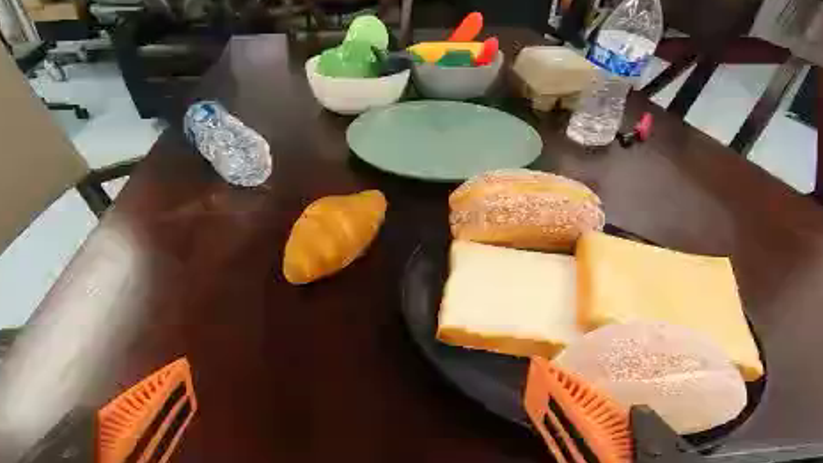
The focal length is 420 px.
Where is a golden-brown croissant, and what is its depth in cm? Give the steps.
Location: (334, 235)
Edges: (311, 202), (351, 261)
Size in the image = sqrt((351 - 311)^2 + (261 - 202)^2) = 71 px
True size ≈ 6.4 cm
Distance = focal length * true size / size in the image = 420 * 6.4 / 71 = 37.9 cm
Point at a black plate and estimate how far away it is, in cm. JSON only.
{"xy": [435, 346], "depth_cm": 30.0}
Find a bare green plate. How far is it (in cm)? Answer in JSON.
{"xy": [446, 141], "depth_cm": 56.8}
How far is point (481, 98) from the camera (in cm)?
71.1
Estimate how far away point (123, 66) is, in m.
2.292
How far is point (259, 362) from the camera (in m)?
0.297
